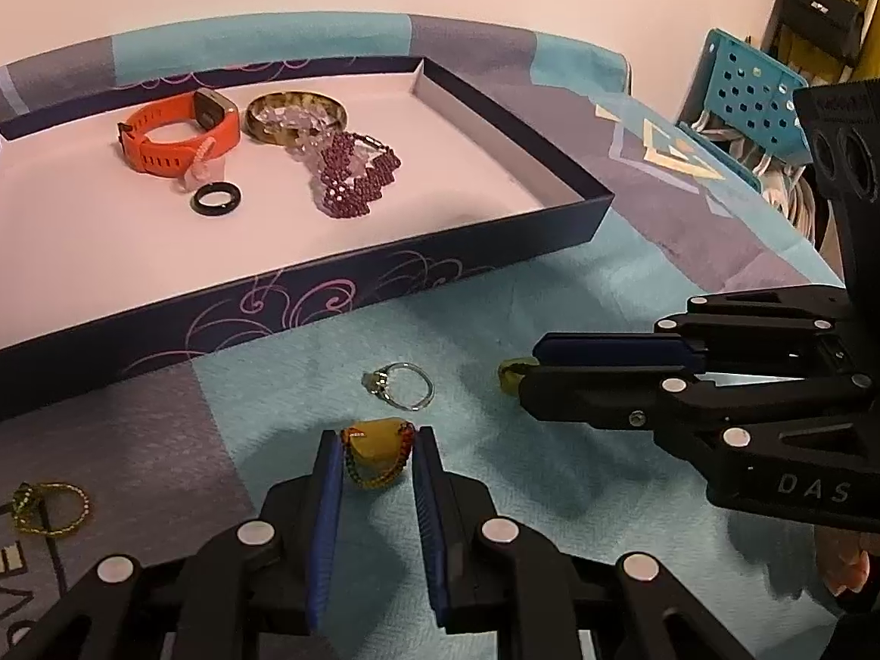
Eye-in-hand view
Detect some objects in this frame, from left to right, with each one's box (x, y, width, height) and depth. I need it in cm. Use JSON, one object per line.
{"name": "gold wire ring", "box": [11, 482, 79, 56], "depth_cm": 9.8}
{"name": "orange smart band", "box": [118, 88, 123, 90], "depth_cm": 22.2}
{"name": "brown patterned bangle", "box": [245, 91, 102, 57], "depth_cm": 23.4}
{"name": "dark red beaded bracelet", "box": [319, 132, 81, 86], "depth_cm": 20.9}
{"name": "silver ring", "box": [362, 362, 72, 50], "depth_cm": 15.4}

